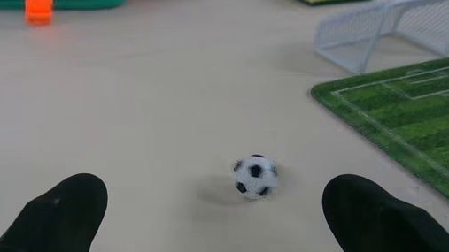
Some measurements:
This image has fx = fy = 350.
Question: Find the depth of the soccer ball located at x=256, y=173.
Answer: 174 mm

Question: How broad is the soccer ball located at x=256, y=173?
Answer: 21 mm

